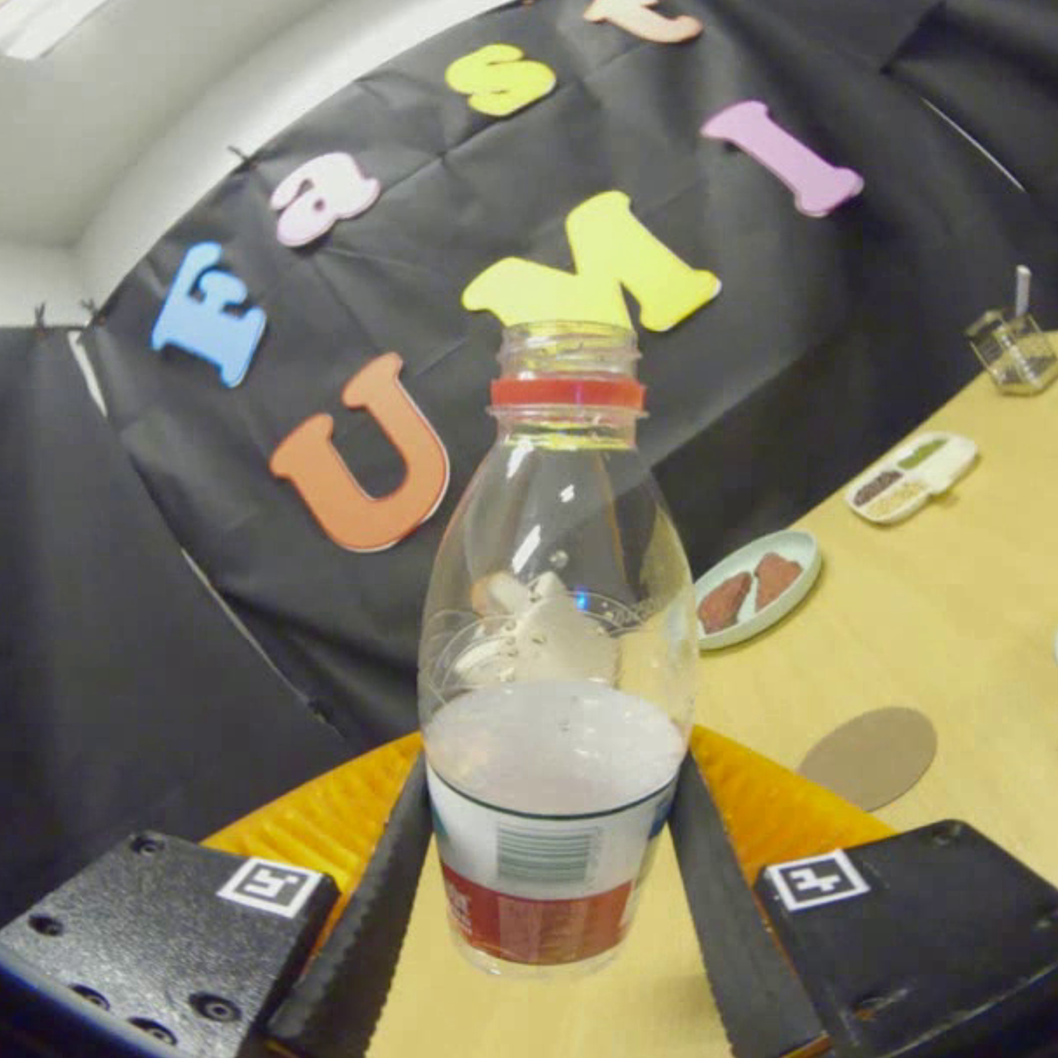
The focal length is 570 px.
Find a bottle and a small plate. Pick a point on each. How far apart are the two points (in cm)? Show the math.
Bottle: pixel (555, 623), depth ≈ 10.0 cm
Small plate: pixel (795, 544), depth ≈ 63.3 cm
Difference in the image plane ≈ 29.8 cm
Depth difference = 63.3 - 10.0 = 53.3 cm
Distance = √(difference in the image plane² + depth difference²) = √(29.8² + 53.3²) = 61.1 cm
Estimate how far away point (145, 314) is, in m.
1.06
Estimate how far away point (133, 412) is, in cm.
103.8
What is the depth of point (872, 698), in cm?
34.9
